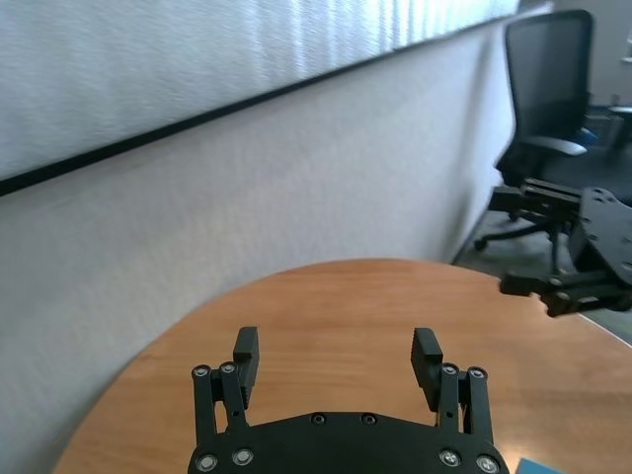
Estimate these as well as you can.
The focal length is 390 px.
(1) Checking: how far is the surface at <191, 408> from the surface at <67, 39>?
Solution: roughly 356 mm
(2) Which is nearer in depth, the surface at <428, 307> or the surface at <158, 416>?
Solution: the surface at <158, 416>
(3) From this vantage point, how far off is the surface at <191, 408>?
Solution: roughly 397 mm
